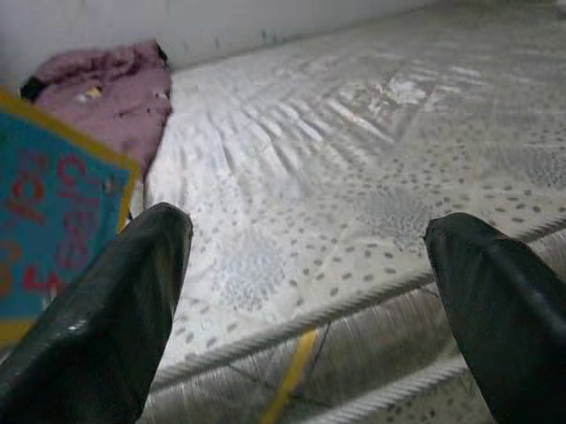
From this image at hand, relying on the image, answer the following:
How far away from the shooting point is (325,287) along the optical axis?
285 millimetres

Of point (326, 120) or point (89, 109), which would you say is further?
point (89, 109)

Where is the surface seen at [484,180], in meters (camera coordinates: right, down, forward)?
(0.206, -0.028, 0.365)

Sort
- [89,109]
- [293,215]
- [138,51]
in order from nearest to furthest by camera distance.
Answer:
[293,215], [89,109], [138,51]

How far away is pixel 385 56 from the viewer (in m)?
0.926

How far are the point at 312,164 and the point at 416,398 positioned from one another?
29.1 cm

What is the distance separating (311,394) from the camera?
253 millimetres

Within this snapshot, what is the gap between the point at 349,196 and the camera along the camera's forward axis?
1.280 feet

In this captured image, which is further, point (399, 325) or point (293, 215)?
point (293, 215)

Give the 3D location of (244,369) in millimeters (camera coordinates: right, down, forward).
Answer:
(-26, 110, 245)

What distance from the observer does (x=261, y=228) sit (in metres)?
0.372

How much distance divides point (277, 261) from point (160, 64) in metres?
1.198

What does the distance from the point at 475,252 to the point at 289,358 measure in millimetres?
199

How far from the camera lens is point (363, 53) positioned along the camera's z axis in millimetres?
1003

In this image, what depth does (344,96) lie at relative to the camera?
693mm

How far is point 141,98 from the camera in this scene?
0.934 metres

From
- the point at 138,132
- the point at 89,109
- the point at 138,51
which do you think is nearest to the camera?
the point at 138,132

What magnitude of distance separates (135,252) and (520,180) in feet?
1.271

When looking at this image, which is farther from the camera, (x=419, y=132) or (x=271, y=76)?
(x=271, y=76)

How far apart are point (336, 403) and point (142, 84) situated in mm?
1103

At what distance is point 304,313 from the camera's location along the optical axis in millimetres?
264

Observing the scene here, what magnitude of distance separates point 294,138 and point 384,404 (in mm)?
395

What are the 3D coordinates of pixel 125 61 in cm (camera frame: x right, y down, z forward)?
(-55.4, -51.8, 126.6)
